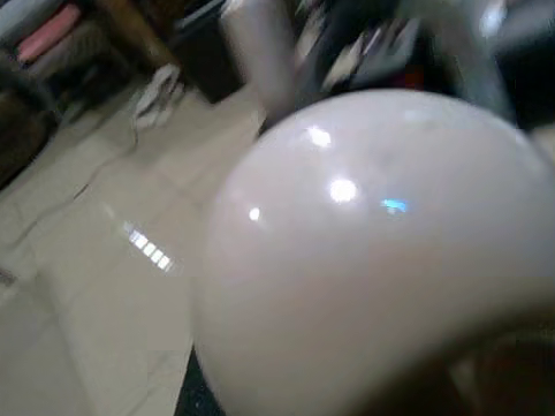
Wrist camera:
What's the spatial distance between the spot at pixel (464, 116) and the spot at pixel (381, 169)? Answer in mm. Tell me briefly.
approx 21 mm

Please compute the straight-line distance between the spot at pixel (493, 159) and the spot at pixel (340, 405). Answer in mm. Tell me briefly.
About 42 mm apart.

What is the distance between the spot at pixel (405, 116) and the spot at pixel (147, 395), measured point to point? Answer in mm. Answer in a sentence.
My estimate is 1039 mm.

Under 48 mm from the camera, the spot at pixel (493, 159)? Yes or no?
no

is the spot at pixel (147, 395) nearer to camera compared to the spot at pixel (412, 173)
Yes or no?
no

